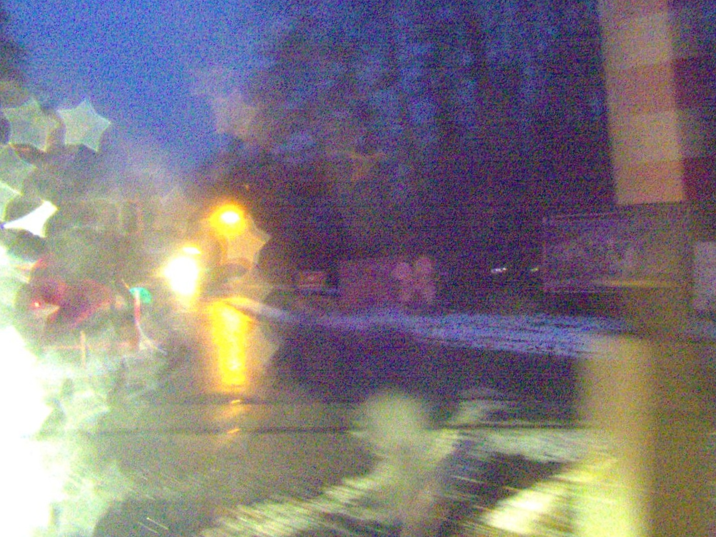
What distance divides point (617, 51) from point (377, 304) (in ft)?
62.8

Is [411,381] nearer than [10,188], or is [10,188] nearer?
[411,381]

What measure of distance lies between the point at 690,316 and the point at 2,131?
25814 mm

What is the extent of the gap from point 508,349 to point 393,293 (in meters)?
8.20

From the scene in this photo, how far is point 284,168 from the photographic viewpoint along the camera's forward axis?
51320 millimetres

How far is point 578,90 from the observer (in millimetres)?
3103

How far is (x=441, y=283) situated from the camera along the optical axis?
2101 cm

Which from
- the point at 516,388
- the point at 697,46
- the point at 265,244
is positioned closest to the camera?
the point at 697,46

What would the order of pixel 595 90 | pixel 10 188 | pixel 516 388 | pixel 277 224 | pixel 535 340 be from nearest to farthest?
pixel 595 90, pixel 516 388, pixel 535 340, pixel 10 188, pixel 277 224

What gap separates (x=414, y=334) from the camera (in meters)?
16.4

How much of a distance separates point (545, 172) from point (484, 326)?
6730 mm

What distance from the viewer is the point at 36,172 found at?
78.8 feet

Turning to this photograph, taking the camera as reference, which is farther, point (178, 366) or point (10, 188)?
point (10, 188)

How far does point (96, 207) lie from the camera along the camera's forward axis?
7625cm

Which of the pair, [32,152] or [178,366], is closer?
[178,366]

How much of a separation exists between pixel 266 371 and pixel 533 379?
410 cm

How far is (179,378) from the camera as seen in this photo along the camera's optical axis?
10.2m

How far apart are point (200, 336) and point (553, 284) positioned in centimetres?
966

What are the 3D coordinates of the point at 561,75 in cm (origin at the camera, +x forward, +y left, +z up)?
(317, -92, 86)

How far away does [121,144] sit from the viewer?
10382mm

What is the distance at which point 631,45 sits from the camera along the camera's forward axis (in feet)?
9.69

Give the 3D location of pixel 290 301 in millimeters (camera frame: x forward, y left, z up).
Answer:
(25531, 2635, -1248)

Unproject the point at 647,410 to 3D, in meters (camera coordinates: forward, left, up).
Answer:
(17.31, -7.10, -3.41)
